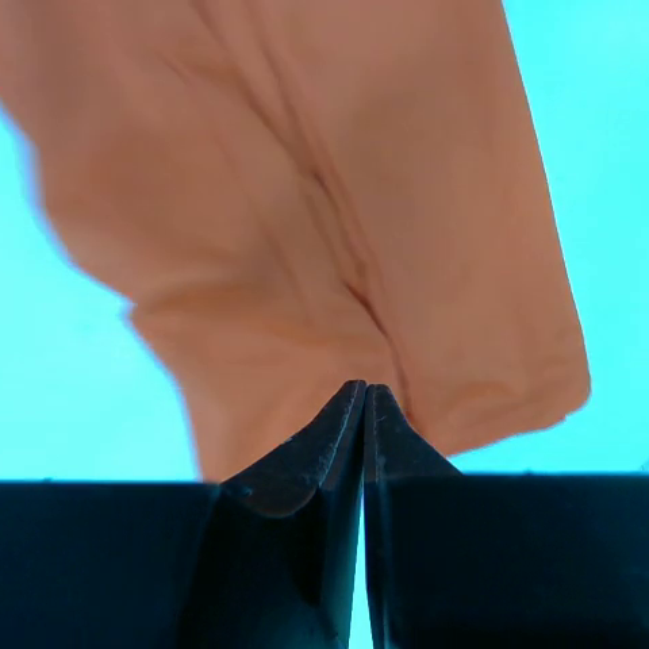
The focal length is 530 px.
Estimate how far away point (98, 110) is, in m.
0.225
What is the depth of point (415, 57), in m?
0.240
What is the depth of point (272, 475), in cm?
8.2
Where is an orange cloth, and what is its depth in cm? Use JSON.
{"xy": [306, 185], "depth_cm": 24.7}
